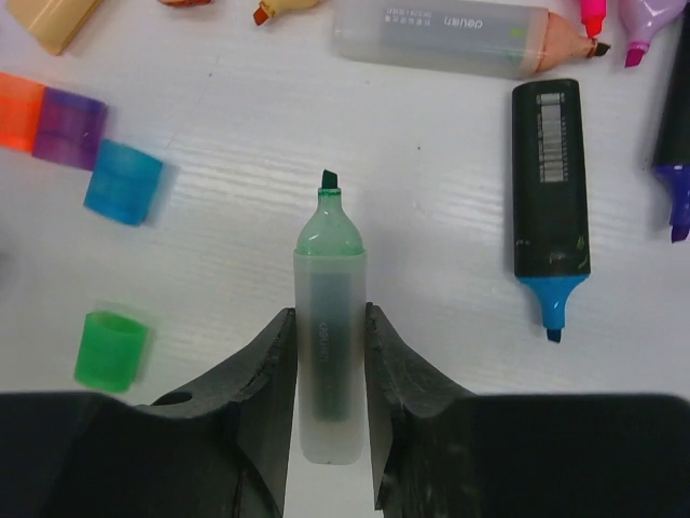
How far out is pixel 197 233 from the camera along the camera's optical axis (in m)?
0.188

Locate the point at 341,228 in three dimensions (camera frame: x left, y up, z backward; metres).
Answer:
(0.002, 0.010, -0.130)

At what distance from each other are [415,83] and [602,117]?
74mm

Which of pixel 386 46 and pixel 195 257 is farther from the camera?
pixel 195 257

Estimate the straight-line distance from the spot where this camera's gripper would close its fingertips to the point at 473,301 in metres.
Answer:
0.064

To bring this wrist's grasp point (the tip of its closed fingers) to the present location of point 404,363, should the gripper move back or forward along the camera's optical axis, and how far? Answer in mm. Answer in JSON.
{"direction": "back", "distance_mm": 56}

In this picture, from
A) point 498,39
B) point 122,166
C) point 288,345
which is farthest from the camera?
point 122,166

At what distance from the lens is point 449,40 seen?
157 mm

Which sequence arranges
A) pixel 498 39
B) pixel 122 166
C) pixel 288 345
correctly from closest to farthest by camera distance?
pixel 288 345, pixel 498 39, pixel 122 166

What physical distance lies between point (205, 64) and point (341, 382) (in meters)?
0.142

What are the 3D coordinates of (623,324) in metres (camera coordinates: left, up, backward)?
(-0.112, -0.025, -0.171)

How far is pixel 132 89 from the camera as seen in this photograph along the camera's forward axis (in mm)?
185

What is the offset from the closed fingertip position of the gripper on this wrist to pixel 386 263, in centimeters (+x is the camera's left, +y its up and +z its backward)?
(-2.2, 1.8, -3.1)

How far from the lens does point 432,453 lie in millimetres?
46

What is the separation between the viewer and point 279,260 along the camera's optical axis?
18.5 centimetres

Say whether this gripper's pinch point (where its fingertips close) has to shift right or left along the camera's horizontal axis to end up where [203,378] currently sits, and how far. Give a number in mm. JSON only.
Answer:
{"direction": "left", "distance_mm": 24}

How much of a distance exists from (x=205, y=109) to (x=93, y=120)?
0.155 feet

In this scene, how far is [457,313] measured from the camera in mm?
178

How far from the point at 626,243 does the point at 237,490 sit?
17.0cm

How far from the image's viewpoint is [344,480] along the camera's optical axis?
19.2 cm

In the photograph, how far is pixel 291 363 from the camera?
0.116 meters

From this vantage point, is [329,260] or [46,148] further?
[46,148]

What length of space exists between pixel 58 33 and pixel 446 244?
0.600 ft

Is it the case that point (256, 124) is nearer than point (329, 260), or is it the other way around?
point (329, 260)

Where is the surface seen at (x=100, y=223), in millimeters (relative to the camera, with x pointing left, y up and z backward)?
(112, 17, -193)

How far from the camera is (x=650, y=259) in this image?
0.167 metres

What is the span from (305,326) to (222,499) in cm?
7.7
